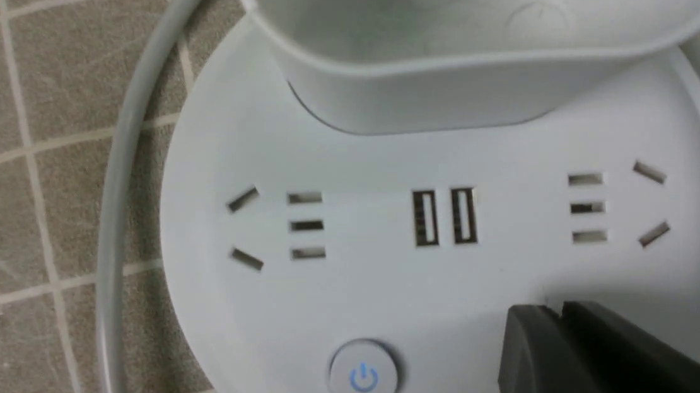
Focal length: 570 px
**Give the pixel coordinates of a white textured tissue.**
I'd need a view that shows the white textured tissue, and this one doesn't.

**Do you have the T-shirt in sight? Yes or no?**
No

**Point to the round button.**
column 364, row 376

